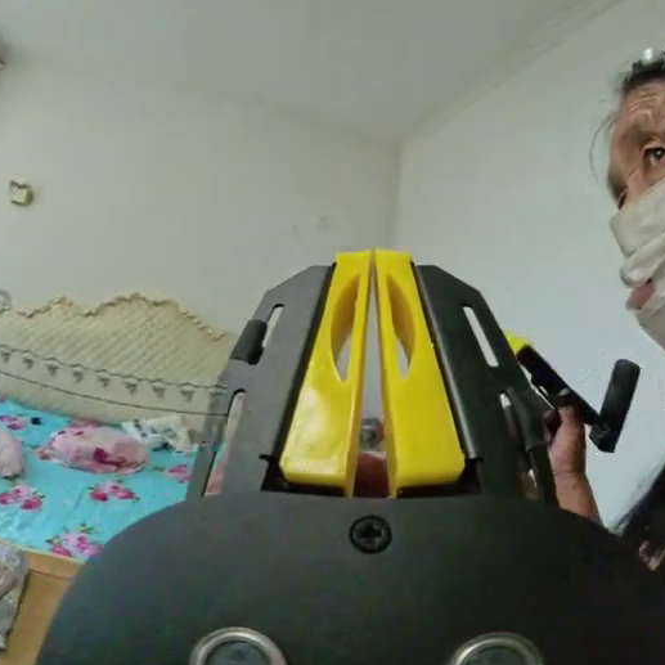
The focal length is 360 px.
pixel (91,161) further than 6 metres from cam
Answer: No
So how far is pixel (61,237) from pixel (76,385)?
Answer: 1.30 metres
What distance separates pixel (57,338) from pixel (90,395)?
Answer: 0.51 metres
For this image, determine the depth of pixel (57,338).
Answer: 2.27 metres
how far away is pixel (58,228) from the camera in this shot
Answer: 2.52 metres
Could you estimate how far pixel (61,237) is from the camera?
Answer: 2.53 metres
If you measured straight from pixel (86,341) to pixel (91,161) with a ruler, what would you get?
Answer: 1.63 metres
